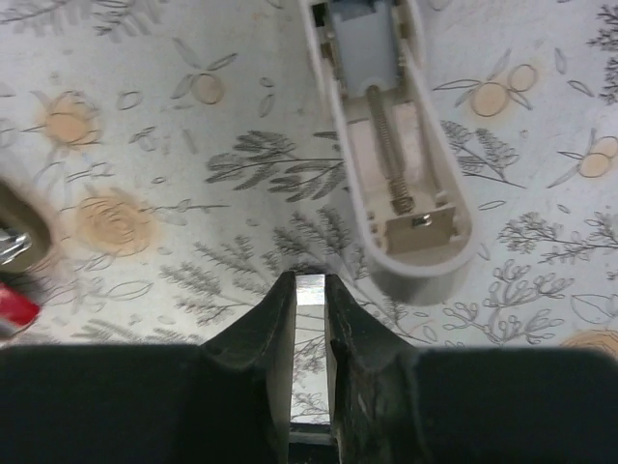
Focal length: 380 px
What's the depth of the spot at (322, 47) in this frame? 0.091 m.
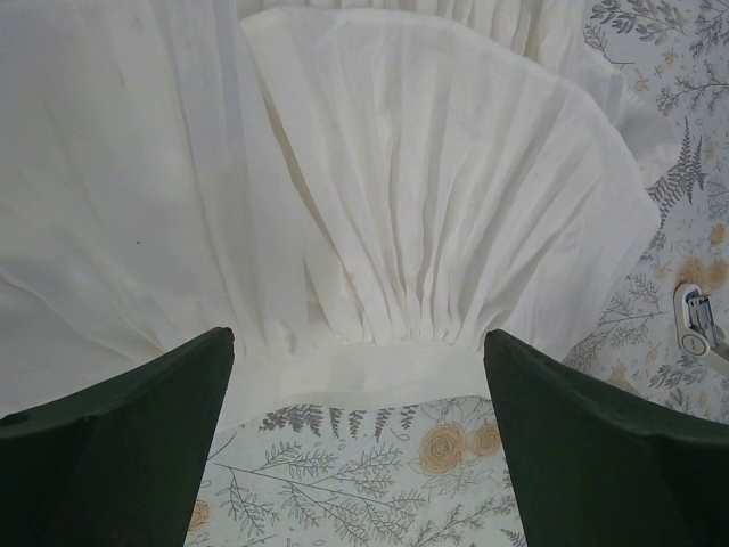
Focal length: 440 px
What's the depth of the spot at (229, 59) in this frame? 0.194 m.
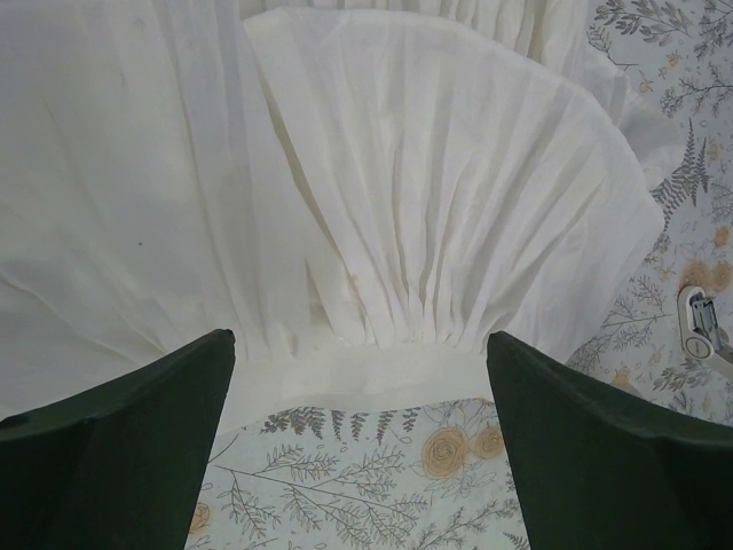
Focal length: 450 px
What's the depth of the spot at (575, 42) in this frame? 0.284 m.
